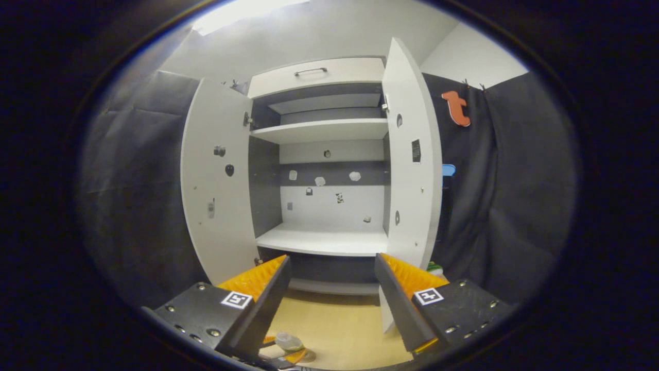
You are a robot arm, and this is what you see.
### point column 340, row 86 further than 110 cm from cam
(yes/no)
no

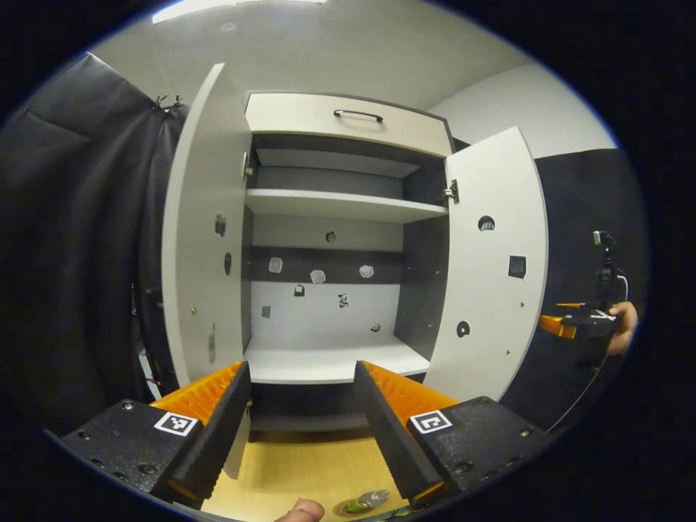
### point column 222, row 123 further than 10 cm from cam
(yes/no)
yes

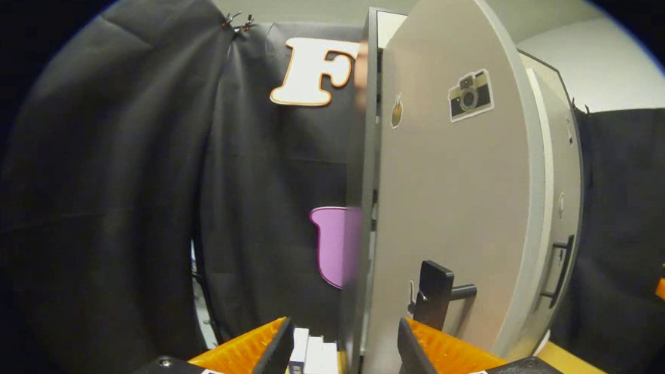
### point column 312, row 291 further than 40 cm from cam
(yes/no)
yes

